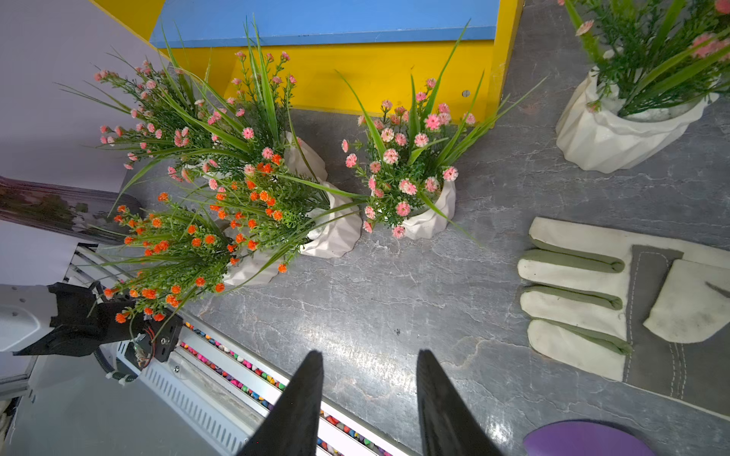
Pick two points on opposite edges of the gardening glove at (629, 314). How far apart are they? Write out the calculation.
True span ≈ 13.2 cm
Edge pixels: (614, 379), (648, 235)
Span in the image = √((648 − 614)² + (379 − 235)²) = 148 px
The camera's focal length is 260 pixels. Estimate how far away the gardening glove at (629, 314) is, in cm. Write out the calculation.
Distance from the camera = focal length × true span / span in the image = 260 × 13.2 / 148 = 23.2 cm
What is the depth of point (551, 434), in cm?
24.6
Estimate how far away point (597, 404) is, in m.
0.241
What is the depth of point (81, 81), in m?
0.525
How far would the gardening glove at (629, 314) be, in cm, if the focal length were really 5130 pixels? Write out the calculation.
Distance from the camera = focal length × true span / span in the image = 5130 × 13.2 / 148 = 457.5 cm
